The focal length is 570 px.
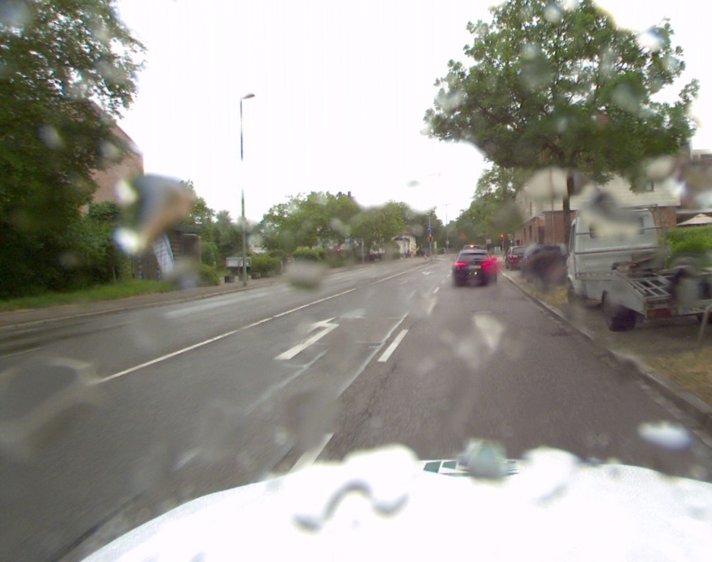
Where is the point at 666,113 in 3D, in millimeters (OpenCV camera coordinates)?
(9136, -4829, 14946)

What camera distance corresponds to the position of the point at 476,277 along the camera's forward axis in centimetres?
2247

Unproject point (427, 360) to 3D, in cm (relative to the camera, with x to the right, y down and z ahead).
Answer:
(104, 105, 765)

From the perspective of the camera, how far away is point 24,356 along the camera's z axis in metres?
10.6

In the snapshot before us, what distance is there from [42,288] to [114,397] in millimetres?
23744

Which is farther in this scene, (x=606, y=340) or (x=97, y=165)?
(x=97, y=165)

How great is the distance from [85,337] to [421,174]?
5782cm

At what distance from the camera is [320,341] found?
387 inches

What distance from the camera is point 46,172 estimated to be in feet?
66.3

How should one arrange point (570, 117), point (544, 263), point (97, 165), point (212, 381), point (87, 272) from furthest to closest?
point (87, 272), point (97, 165), point (544, 263), point (570, 117), point (212, 381)

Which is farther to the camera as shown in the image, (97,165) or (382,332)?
(97,165)

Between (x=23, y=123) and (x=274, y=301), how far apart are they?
9.46 meters

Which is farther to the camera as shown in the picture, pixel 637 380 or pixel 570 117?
pixel 570 117

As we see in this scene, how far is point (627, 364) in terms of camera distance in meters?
6.83

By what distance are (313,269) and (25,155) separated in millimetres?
34034

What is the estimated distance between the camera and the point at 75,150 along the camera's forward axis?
68.7 feet

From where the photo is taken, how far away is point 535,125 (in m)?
13.9

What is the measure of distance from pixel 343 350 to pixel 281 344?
1.41 meters

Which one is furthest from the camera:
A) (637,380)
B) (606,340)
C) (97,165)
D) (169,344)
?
(97,165)

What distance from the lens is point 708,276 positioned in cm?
787

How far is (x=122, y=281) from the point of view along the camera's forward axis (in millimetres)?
30159

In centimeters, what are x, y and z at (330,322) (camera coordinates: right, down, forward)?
(-38, 84, 1214)

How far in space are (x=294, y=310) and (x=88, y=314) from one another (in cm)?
848
